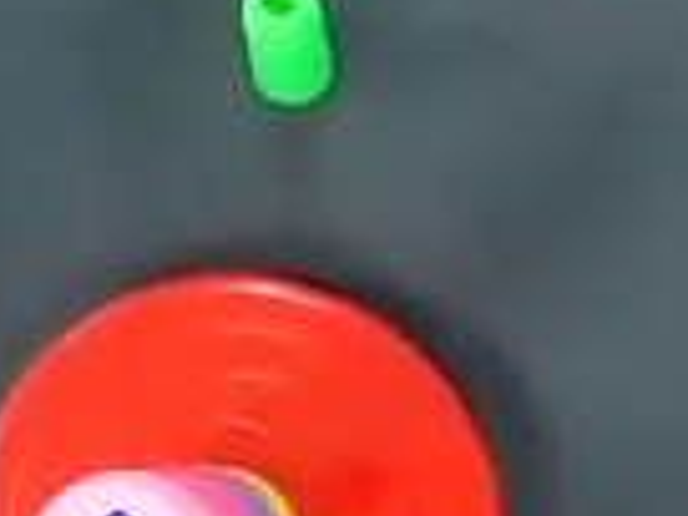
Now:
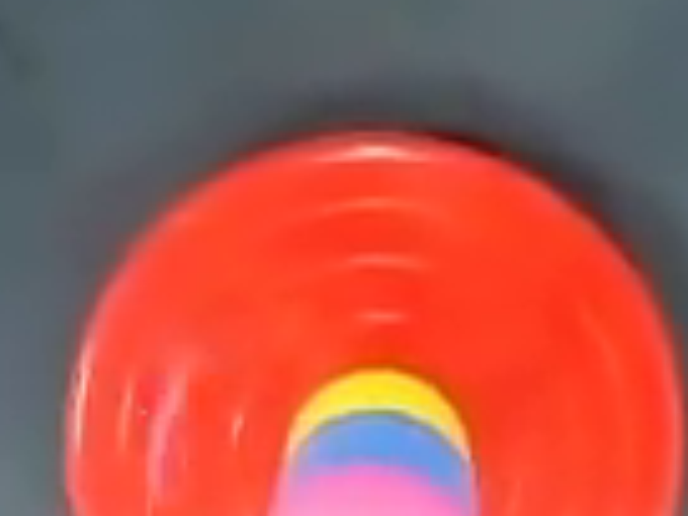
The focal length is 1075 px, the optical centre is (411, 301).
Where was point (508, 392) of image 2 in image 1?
[344, 493]
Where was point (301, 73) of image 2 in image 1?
[179, 237]
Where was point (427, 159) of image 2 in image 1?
[277, 296]
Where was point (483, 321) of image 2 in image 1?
[314, 434]
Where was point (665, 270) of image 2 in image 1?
[490, 399]
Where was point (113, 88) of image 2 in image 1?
[31, 248]
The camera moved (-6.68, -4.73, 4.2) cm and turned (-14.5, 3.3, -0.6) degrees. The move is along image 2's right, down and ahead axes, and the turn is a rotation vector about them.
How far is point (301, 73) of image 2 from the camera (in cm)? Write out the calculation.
Same point in image 1: (179, 237)
Lens distortion: small
With the camera's turn undone = (179, 237) rotated by (14.5, -3.3, 0.6) degrees = (102, -53)
Parallax in x = 102 − 301 = -199 px
Pixels from centre = 102 − 411 = -309 px
Depth = (focal length × move right − pixels from centre × move ahead) ÷ parallax = (1075 × (-6.68) − (-309) × 4.2) ÷ (-199) = (-7181 − (-1297.8)) ÷ (-199) = -5883.2 ÷ (-199) = 29.6 cm
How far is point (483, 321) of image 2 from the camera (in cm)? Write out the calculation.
Same point in image 1: (314, 434)
Lens distortion: small
With the camera's turn undone = (314, 434) rotated by (14.5, -3.3, 0.6) degrees = (251, 159)
Parallax in x = 251 − 483 = -232 px
Pixels from centre = 251 − 411 = -160 px
Depth = (focal length × move right − pixels from centre × move ahead) ÷ parallax = (1075 × (-6.68) − (-160) × 4.2) ÷ (-232) = (-7181 − (-672)) ÷ (-232) = -6509 ÷ (-232) = 28.1 cm
